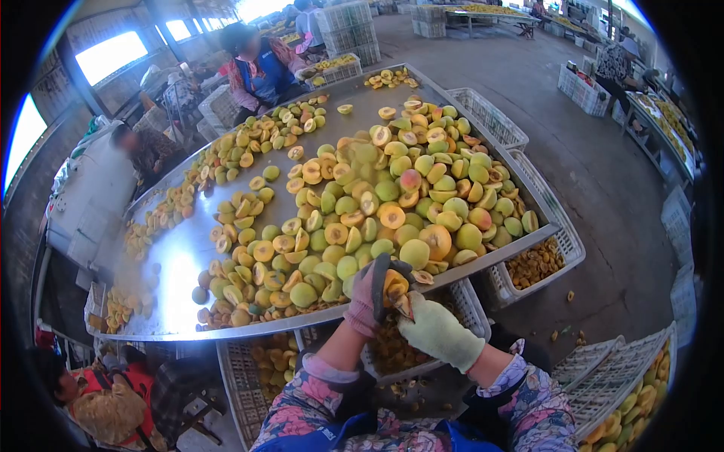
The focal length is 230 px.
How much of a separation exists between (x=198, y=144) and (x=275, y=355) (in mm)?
2754

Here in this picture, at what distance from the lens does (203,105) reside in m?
1.540

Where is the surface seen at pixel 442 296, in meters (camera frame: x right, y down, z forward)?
(0.298, 0.251, 0.736)

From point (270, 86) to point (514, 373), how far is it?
5.173 feet

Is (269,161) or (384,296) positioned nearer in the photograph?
(384,296)

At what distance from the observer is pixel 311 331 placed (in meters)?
0.724

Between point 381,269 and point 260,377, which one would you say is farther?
point 260,377

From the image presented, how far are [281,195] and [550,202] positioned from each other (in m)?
1.002

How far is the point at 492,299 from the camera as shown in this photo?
720 mm

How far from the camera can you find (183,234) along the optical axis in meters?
0.825

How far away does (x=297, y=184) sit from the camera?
0.702m

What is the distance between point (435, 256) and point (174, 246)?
105.2cm

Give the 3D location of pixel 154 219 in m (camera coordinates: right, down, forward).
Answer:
(-1.056, -0.025, 0.861)

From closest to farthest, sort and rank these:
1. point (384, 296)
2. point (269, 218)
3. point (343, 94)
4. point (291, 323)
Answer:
point (384, 296) → point (291, 323) → point (269, 218) → point (343, 94)

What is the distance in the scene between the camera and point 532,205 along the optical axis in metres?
0.468

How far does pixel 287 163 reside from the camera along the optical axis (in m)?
0.825

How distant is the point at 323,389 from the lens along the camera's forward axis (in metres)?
0.295

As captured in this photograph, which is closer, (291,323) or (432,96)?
(291,323)

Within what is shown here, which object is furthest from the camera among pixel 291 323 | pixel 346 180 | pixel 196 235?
pixel 196 235

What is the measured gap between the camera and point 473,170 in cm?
52.9

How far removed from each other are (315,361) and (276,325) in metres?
0.177

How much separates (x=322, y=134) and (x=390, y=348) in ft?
2.752

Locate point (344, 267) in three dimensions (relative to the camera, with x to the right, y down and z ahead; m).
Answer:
(-0.025, 0.091, 0.478)
